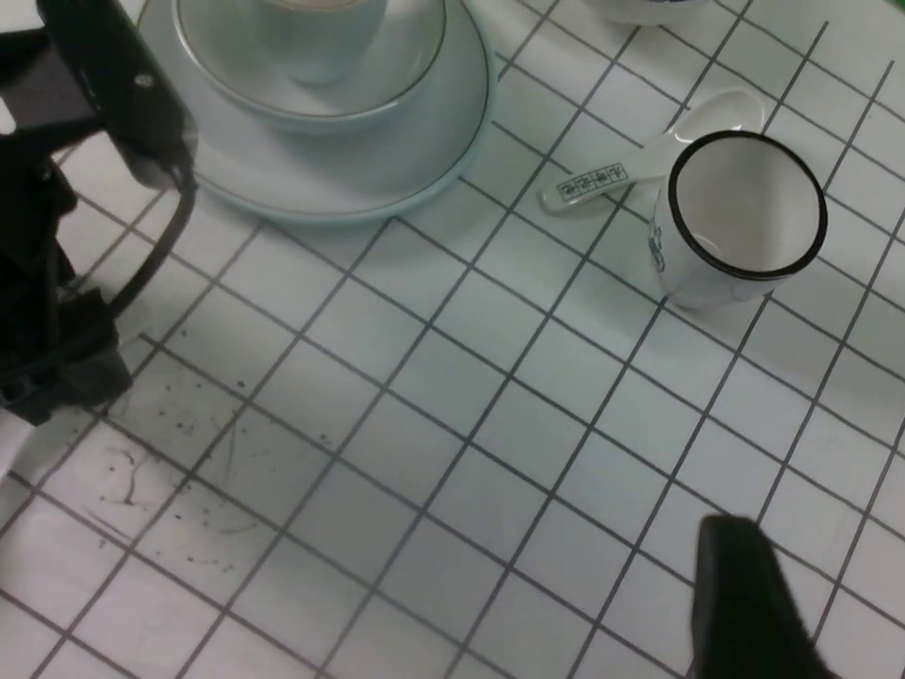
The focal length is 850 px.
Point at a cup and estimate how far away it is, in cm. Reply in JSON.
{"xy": [737, 234], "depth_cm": 44.4}
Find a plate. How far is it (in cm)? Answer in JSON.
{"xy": [297, 177], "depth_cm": 43.0}
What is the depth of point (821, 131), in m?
0.529
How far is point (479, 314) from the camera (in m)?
0.442
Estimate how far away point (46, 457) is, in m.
0.378
